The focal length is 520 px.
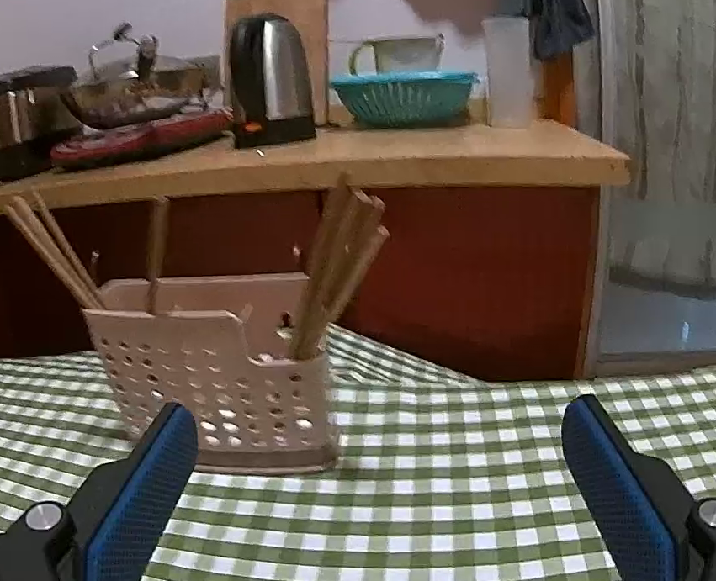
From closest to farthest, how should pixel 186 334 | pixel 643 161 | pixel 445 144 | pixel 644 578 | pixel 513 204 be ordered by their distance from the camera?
pixel 644 578, pixel 186 334, pixel 513 204, pixel 445 144, pixel 643 161

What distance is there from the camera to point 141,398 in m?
0.377

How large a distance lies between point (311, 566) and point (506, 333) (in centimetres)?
49.2

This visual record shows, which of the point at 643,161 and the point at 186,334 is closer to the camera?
the point at 186,334

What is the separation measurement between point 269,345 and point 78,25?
1.318 metres

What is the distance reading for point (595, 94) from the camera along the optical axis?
1129 millimetres

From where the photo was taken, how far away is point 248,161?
0.702 metres

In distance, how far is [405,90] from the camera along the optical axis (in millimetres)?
859

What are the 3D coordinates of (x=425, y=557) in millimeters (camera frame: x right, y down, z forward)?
(42, 175, 304)

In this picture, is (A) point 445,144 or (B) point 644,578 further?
(A) point 445,144

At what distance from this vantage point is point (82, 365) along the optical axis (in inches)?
22.28

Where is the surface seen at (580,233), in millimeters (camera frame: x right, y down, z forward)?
(296, -75, 640)

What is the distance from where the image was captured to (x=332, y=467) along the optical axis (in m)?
0.395

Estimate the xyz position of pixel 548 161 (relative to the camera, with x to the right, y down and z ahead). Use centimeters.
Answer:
(23.3, -15.8, 58.9)

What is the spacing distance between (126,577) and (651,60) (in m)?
1.583

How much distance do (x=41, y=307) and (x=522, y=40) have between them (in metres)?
1.024

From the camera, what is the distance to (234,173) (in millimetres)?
669

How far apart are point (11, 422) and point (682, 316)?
173.2cm

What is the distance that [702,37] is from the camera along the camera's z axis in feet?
3.697

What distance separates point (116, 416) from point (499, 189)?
0.519 m

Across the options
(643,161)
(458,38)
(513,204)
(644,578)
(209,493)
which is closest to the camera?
(644,578)

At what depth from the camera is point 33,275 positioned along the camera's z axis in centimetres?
82.7
